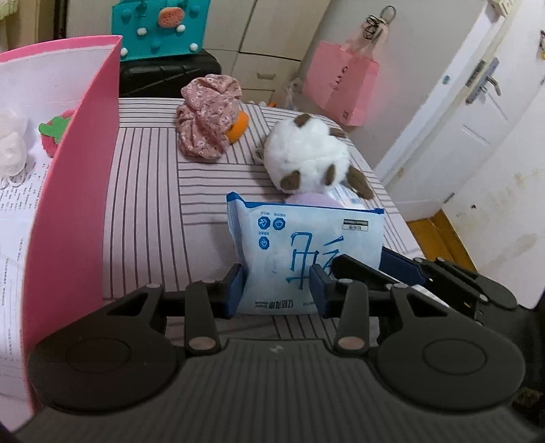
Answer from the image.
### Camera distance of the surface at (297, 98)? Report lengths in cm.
113.3cm

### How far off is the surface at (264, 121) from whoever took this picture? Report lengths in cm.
35.0cm

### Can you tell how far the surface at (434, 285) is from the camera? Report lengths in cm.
16.4cm

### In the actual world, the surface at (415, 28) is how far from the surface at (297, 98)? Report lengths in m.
0.658m

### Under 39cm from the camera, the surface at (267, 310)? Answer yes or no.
Yes

